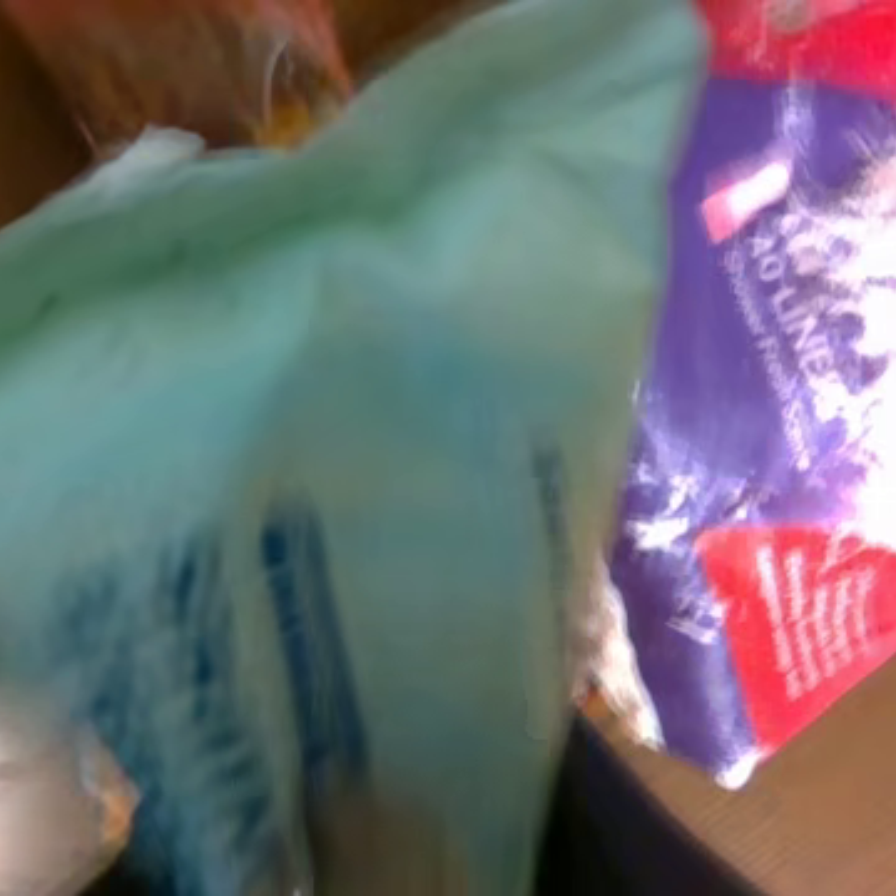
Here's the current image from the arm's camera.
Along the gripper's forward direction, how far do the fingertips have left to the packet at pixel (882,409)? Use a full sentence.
Looking down the gripper's axis, the fingertips are behind the packet at pixel (882,409) by 48 mm.
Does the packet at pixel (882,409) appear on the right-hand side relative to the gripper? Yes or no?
Yes.
